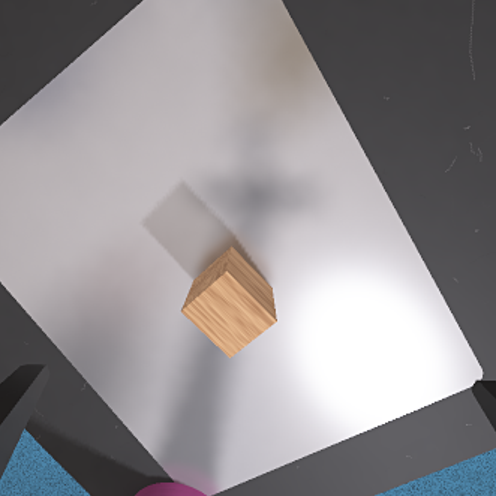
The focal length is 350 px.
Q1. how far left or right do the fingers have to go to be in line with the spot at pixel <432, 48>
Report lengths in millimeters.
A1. Just about 108 mm to the right.

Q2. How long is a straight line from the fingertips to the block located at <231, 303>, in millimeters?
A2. That's about 119 mm.

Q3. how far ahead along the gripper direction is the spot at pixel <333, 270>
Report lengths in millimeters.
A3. 150 mm more.

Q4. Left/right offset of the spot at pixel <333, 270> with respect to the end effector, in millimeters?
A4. Just about 66 mm to the right.

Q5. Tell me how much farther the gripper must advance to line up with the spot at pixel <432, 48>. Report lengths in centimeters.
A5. 17.4 cm more.

